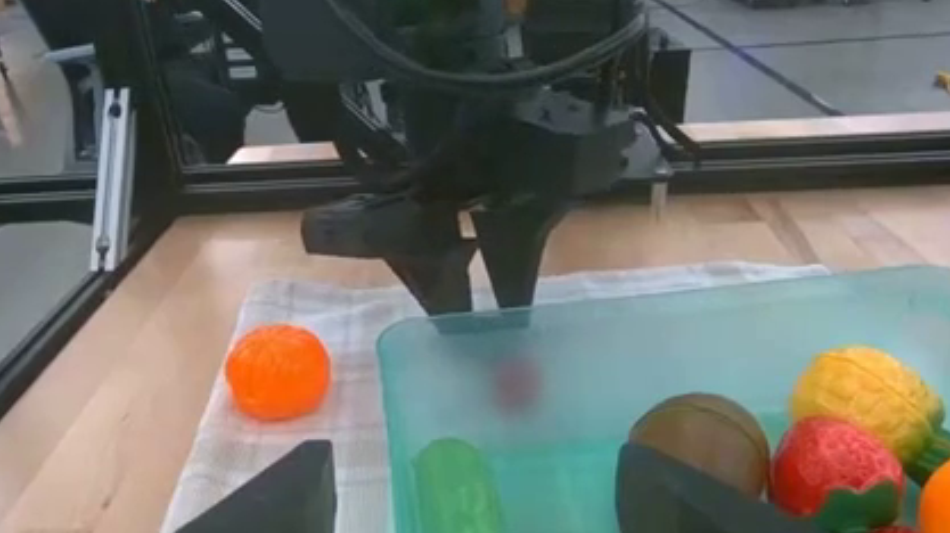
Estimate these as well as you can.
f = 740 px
### Is the orange at <276, 367> less than 11 centimeters wide?
Yes

### the spot where the orange at <276, 367> is: what camera-relative move (left/right, up/down, forward/back) gets the yellow bumpy fruit at <857, 388> there? Report lengths in centimeters.
24 centimeters left / 1 centimeter up / 7 centimeters forward

